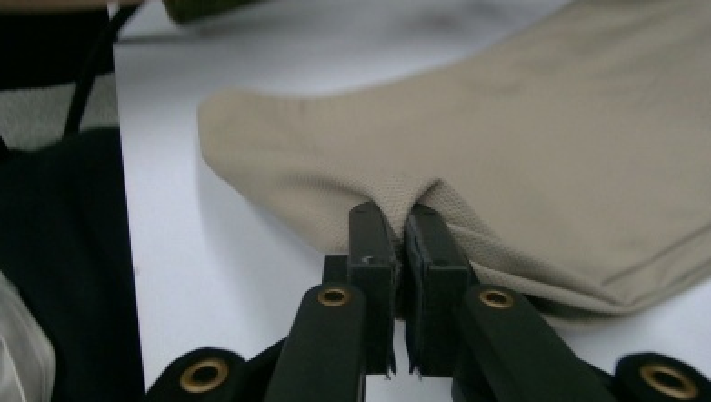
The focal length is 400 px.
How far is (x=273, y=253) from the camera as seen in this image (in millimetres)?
186

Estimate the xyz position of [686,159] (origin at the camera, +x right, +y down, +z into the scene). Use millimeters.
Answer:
(163, -21, 195)

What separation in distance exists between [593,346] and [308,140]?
0.526ft

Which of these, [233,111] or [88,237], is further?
[88,237]

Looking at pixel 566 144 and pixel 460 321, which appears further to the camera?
pixel 566 144

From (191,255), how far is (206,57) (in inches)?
6.54

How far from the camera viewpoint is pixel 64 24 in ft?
3.445

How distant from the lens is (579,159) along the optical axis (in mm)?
199

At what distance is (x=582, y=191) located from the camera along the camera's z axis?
0.187 metres

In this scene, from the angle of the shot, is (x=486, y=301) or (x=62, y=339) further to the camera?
(x=62, y=339)

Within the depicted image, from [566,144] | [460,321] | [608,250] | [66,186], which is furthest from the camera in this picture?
[66,186]

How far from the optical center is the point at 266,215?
0.200m

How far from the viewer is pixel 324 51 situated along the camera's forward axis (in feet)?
0.911

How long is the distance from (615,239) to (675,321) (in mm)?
37

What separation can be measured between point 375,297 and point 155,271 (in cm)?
14.6

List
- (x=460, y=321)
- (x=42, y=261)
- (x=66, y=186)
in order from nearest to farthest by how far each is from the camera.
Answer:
(x=460, y=321) < (x=42, y=261) < (x=66, y=186)

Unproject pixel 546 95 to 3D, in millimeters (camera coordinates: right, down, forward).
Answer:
(109, -60, 226)

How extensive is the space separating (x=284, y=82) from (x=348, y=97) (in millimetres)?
53

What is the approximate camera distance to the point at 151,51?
0.976 feet

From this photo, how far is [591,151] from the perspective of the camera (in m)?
0.201

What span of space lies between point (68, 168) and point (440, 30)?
30.1 cm

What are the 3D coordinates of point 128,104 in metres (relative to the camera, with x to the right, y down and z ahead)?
(-0.152, -0.064, 0.262)

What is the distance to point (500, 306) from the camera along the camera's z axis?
0.068m
